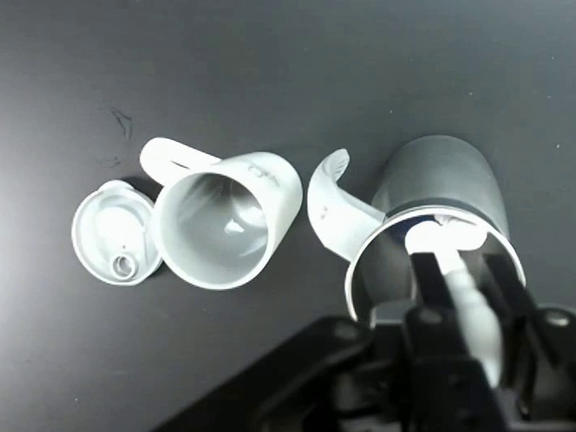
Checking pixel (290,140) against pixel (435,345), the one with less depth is pixel (435,345).
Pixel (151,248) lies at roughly 55.6 cm from the camera.
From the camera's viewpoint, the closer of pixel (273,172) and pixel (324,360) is pixel (324,360).
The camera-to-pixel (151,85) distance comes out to 53.0 cm.
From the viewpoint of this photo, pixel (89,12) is 52.7 cm away.
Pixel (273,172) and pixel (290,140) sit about 6.1 cm from each other.
